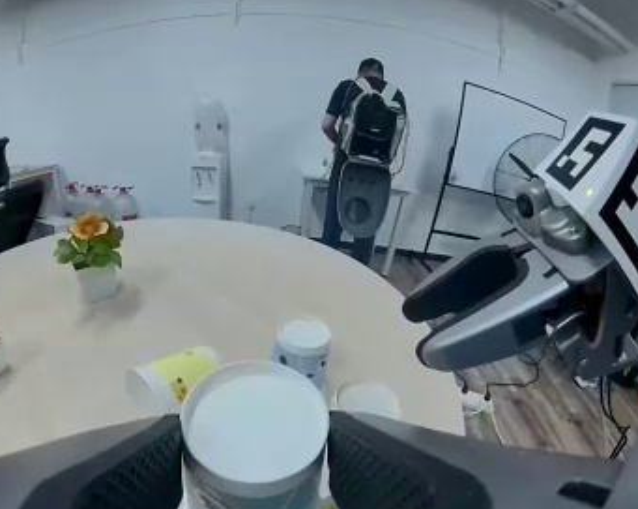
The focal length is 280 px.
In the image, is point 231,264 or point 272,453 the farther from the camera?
point 231,264

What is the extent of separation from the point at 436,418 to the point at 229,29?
9.894ft

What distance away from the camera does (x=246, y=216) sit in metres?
2.70

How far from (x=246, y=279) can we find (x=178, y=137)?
2468mm

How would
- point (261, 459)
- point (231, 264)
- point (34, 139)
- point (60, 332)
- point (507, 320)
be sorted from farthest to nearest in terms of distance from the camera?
point (34, 139) > point (231, 264) > point (60, 332) > point (507, 320) > point (261, 459)

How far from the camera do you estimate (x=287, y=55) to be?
2.27 meters

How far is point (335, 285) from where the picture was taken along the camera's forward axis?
556 millimetres

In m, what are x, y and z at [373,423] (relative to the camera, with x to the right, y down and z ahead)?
(0.019, 0.051, 0.079)

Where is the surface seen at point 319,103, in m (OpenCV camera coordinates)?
(0.040, -1.354, 2.443)

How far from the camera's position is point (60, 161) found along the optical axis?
2.22m

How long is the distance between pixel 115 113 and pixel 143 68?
523 mm

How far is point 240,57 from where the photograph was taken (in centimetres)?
222.0

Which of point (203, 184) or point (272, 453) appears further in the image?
point (203, 184)

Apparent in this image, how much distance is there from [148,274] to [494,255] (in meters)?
0.53

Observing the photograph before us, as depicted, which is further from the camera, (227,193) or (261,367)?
(227,193)

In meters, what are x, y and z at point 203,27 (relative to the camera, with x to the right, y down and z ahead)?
(-0.932, -2.116, 2.078)

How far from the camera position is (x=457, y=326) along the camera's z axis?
16.9 cm

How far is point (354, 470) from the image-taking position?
0.07m

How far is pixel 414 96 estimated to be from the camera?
2.49 metres

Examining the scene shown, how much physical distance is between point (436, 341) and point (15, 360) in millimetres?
468

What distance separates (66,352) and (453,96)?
3.22 meters

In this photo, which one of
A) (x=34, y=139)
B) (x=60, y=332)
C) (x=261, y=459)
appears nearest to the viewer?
(x=261, y=459)

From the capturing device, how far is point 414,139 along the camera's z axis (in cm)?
260.8
